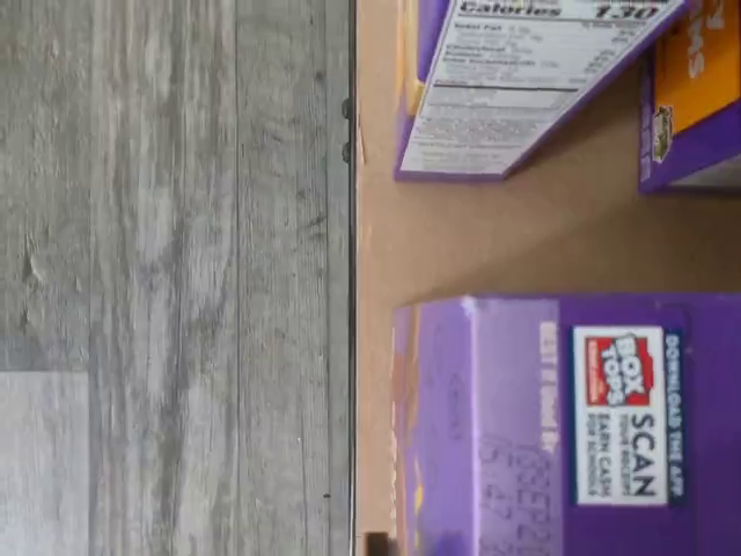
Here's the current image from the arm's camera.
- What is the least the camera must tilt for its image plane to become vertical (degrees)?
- 87°
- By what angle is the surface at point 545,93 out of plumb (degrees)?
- 0°
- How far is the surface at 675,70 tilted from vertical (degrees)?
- 1°
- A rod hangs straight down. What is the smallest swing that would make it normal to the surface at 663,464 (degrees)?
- 5°
